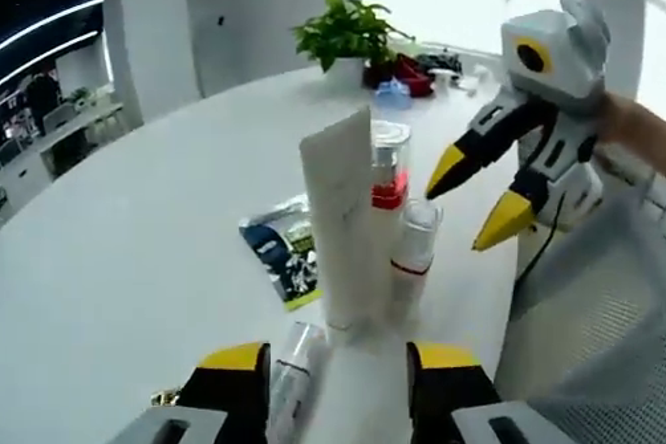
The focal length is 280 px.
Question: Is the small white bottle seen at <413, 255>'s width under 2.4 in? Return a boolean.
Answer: true

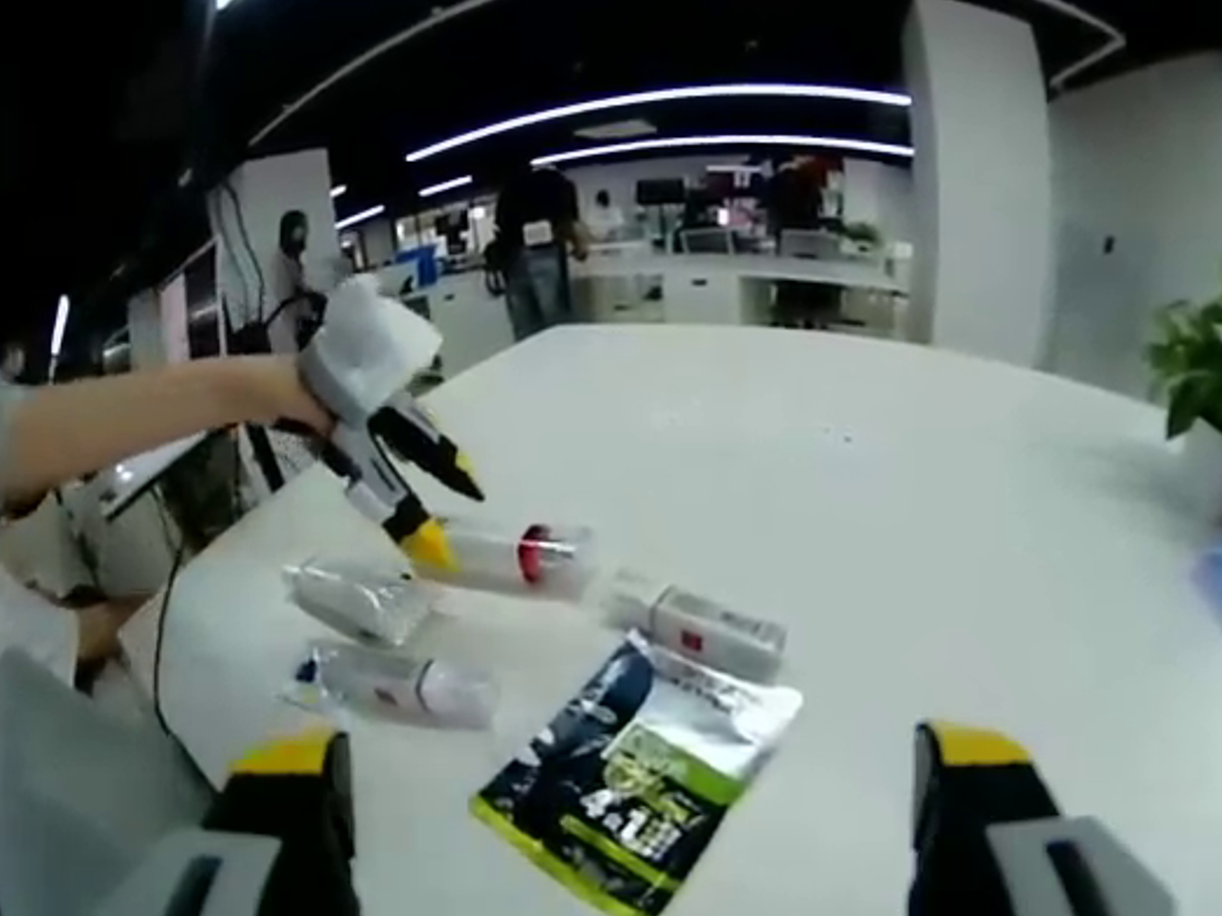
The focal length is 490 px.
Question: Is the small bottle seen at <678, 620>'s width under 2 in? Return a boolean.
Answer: true

